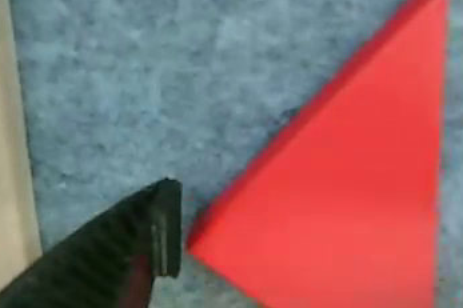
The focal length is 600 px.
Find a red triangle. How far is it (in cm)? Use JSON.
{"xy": [351, 204], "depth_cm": 11.5}
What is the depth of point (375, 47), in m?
0.107
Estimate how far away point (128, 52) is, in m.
0.116
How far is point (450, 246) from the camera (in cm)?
12.7
